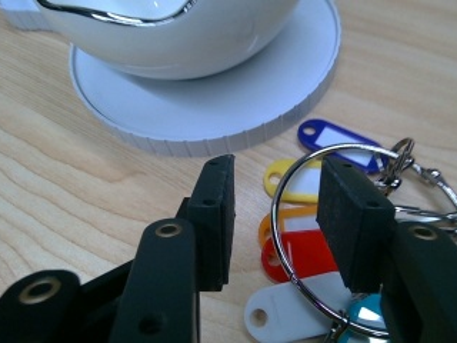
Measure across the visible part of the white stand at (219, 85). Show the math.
True size ≈ 13.7 cm
Edge pixels: (91, 110), (335, 63)
Size in pixels = √((335 - 91)² + (110 - 63)²) = 248 px
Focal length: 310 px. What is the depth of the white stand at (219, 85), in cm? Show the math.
Depth = focal length × true size / size in pixels = 310 × 13.7 / 248 = 17.1 cm
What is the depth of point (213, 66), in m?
0.142
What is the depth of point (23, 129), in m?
0.185
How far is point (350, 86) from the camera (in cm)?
18.3
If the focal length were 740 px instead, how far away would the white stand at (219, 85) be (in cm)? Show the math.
Depth = focal length × true size / size in pixels = 740 × 13.7 / 248 = 40.9 cm
